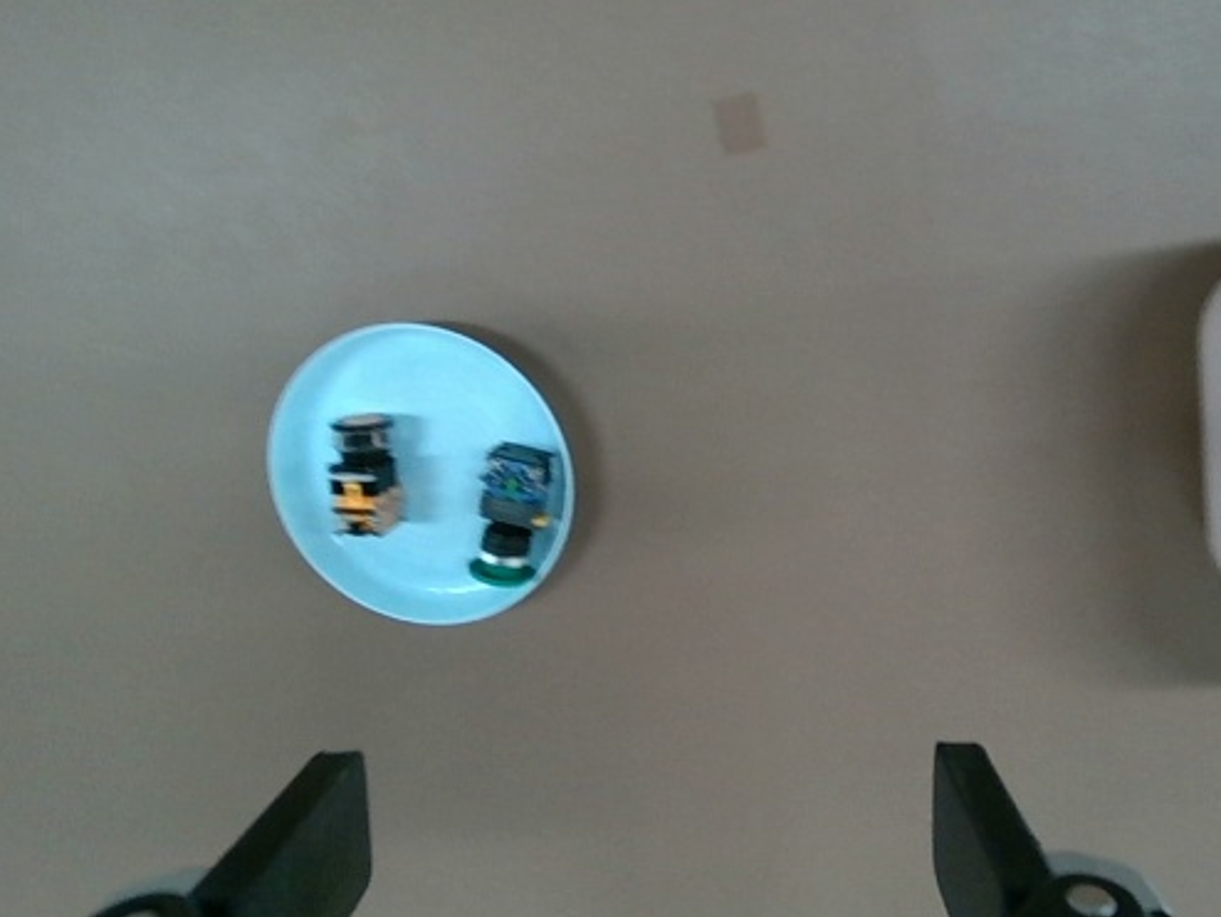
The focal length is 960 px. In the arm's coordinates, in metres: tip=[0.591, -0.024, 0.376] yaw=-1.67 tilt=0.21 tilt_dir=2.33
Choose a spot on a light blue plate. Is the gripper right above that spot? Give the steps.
Light blue plate: pixel (453, 394)
Going straight down, the gripper lands at: (793, 345)
Gap right in the picture ≈ -0.198 m
Gap up in the picture ≈ -0.029 m
Picture right, in the arm's axes = (cos(yaw), sin(yaw)) = (cos(-1.67), sin(-1.67)) = (-0.099, -0.995)
Picture up, in the arm's axes = (-sin(yaw), cos(yaw)) = (0.995, -0.099)
Move = gap right × picture right + gap up × picture up = -0.198 × (-0.099, -0.995) + (-0.029) × (0.995, -0.099) = (-0.009, 0.200) m
New position = tip + move = (0.591, -0.024) + (-0.009, 0.200) = (0.582, 0.176) m
Length of the move = √((-0.009)² + 0.200²) = 0.200 m
Lined up (within 0.02 m)? 0.200 ≥ 0.02, so no
